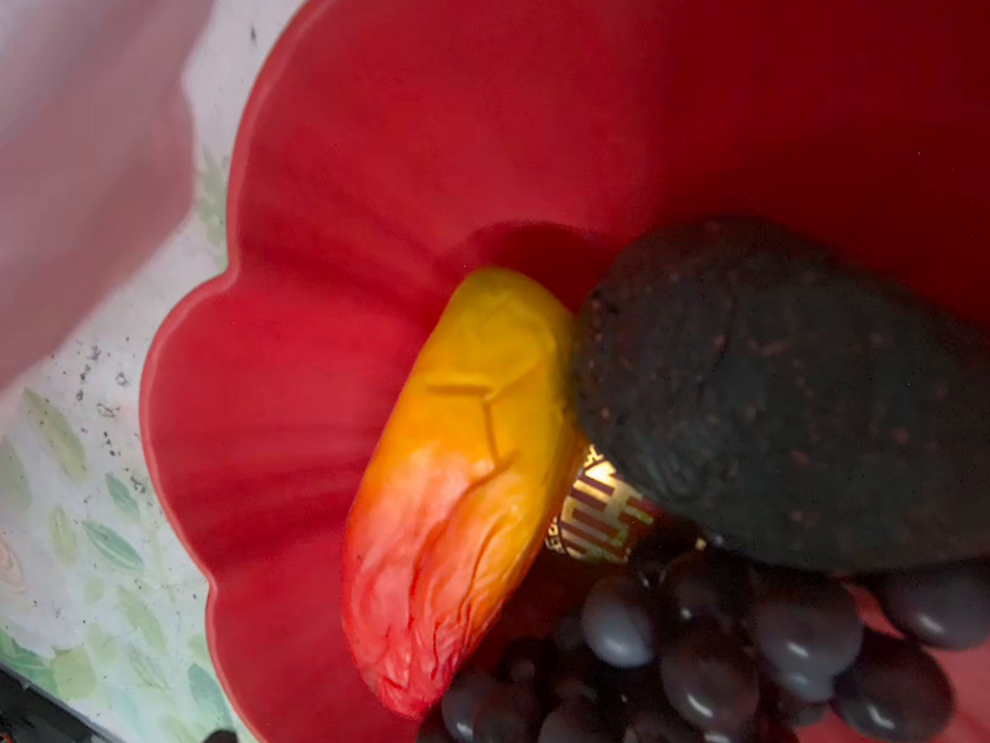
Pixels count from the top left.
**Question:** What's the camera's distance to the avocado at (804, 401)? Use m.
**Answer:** 0.083 meters

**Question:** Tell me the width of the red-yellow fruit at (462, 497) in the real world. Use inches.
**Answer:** 1.7 inches

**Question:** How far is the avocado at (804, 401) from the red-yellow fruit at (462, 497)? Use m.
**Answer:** 0.067 meters

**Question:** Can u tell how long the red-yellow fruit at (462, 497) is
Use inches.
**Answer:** 4.5 inches

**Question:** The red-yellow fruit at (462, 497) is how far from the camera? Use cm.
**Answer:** 12.7 centimeters

